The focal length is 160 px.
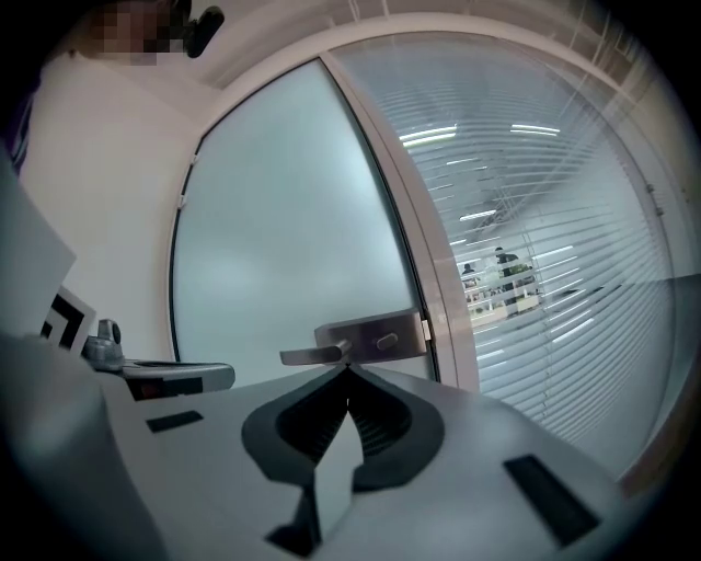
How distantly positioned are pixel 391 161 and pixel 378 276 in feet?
0.674

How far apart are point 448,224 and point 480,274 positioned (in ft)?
0.298

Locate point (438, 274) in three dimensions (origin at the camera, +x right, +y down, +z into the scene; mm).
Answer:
(122, -11, 212)

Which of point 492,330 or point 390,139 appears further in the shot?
point 390,139

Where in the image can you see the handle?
(352,342)

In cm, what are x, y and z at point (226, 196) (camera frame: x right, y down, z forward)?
(-40.8, -28.2, 42.9)

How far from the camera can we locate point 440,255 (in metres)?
0.213

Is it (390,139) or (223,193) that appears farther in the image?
(223,193)

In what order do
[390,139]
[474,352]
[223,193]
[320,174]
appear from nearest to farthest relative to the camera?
[474,352], [390,139], [320,174], [223,193]

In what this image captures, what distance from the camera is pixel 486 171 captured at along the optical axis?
21.2cm

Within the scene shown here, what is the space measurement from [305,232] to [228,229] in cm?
27.7

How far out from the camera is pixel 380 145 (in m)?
0.256

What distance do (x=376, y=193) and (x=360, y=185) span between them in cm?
3.7

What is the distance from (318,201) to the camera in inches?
12.43

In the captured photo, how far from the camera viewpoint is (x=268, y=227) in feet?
1.138

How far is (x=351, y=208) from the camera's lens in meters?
0.292

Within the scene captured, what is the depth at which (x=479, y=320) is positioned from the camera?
0.660ft

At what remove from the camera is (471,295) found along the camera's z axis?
0.681ft
